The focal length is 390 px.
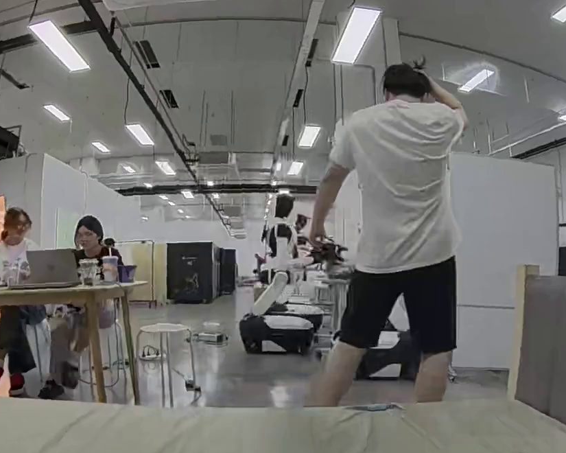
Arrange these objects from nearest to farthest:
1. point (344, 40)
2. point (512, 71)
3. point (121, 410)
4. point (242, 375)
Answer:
point (121, 410) < point (242, 375) < point (344, 40) < point (512, 71)

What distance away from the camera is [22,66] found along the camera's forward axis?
18.922 feet

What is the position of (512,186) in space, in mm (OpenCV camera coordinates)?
(1801, -409, 2806)

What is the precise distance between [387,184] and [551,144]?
23.725 feet

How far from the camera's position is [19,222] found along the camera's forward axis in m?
2.481

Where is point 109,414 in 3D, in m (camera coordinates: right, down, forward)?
(-0.412, 0.422, 0.776)

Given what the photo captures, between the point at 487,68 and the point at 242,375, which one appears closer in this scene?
the point at 242,375

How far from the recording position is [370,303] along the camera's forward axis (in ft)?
5.050

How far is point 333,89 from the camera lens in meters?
6.816

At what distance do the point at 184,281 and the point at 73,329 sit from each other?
5.156 meters

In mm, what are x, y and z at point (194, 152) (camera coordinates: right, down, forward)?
(-1872, -1643, 8329)

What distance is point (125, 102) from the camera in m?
6.907

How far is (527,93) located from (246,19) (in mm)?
5299

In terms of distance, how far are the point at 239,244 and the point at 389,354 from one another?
5.469 metres

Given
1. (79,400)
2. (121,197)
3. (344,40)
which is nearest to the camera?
(79,400)

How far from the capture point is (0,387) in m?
2.039

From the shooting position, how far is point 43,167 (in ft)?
20.057

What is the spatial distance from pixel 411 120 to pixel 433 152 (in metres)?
0.152

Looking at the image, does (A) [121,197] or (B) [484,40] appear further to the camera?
(A) [121,197]

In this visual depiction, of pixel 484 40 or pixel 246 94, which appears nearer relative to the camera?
pixel 484 40

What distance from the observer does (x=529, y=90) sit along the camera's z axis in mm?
6576

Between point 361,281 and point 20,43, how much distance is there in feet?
16.167

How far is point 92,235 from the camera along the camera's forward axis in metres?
2.447
